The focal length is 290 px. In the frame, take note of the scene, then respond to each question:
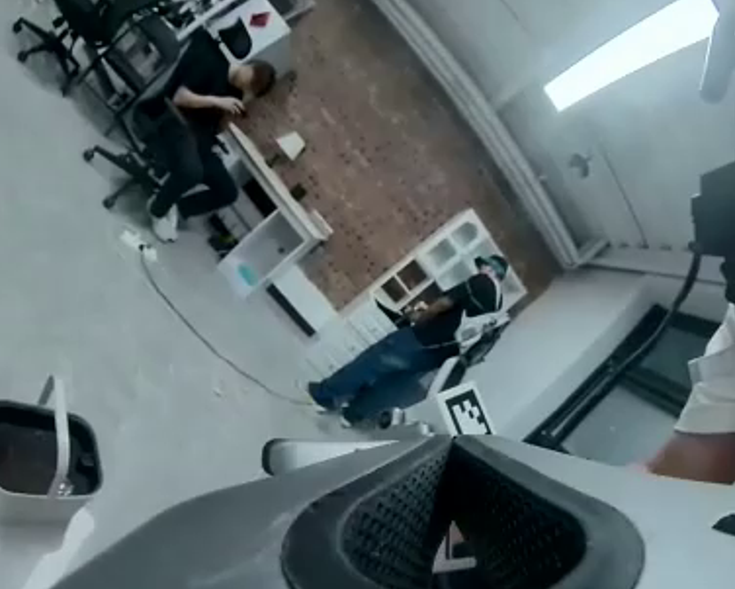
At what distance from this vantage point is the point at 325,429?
1802 millimetres

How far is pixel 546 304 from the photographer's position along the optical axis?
2.578m

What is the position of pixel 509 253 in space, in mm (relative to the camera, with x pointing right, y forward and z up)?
(1423, 2744, 427)

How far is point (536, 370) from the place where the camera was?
6.562 ft

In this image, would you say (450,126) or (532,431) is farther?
(450,126)

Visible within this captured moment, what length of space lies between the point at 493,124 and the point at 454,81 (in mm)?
546

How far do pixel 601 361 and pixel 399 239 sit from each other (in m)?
2.035

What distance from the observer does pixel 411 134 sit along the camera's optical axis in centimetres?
256.7

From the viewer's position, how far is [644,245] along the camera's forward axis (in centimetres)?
183.5

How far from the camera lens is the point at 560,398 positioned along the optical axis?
1.800 m

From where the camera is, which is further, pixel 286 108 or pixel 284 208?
pixel 286 108

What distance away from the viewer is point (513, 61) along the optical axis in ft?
6.093

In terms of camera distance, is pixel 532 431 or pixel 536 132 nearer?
pixel 532 431

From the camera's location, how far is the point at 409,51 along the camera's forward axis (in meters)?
2.426

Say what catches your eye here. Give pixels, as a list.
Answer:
- container (42, 451)

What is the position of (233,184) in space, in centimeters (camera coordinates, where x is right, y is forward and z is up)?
(-89.8, 189.2, 70.3)

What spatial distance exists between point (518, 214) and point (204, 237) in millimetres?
2864

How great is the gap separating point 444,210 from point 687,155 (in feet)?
6.646
